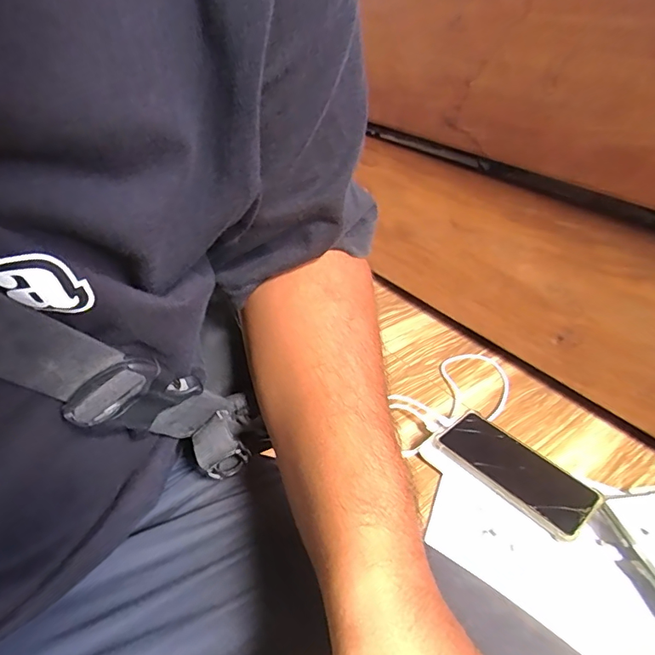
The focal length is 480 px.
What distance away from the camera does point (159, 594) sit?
0.265 metres

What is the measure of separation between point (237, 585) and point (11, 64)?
0.260m

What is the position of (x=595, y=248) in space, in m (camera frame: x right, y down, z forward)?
(0.313, -0.092, 0.560)

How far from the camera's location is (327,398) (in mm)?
233

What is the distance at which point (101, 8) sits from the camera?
14.3 cm

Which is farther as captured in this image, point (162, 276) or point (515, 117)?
point (515, 117)

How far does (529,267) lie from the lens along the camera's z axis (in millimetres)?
656

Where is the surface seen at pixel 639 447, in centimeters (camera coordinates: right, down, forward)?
(39.9, 15.4, 61.2)

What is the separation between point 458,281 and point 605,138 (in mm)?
328

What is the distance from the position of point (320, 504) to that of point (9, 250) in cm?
15.0

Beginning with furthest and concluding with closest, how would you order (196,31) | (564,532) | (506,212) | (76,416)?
(506,212)
(564,532)
(76,416)
(196,31)

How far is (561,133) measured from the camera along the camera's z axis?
1.719 feet

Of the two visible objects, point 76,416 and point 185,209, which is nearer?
point 185,209

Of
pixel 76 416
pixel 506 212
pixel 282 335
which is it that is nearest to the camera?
pixel 76 416

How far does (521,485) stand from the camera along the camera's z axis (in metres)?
0.502

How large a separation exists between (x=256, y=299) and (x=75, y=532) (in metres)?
0.165

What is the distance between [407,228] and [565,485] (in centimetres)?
47.9

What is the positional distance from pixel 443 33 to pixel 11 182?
26.12 inches

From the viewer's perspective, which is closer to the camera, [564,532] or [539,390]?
[564,532]

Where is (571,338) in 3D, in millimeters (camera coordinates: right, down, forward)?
(325, 15, 637)

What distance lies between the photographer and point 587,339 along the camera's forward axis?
0.621 meters

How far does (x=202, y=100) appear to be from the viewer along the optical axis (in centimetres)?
17.4

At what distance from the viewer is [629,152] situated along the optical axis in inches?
17.93
